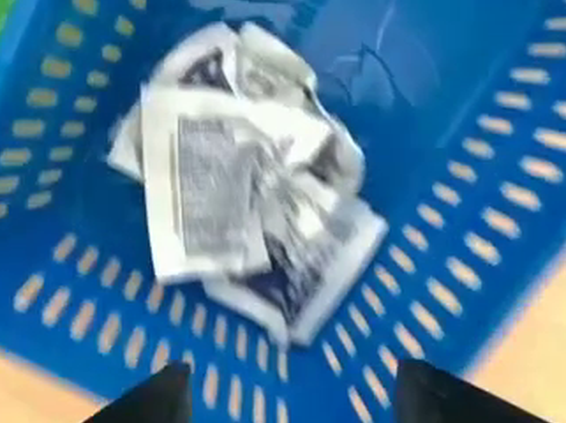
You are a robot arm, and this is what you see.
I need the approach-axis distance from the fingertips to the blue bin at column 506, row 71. Approx. 6.4 centimetres
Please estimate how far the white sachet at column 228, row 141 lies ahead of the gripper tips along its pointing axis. Approx. 5.8 centimetres
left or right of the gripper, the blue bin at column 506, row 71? Right
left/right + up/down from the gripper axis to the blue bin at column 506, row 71 6.0 centimetres to the right, 5.6 centimetres up
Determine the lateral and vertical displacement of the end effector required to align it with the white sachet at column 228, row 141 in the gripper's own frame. 1.3 centimetres to the left, 3.9 centimetres up
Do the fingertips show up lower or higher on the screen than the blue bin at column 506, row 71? Lower
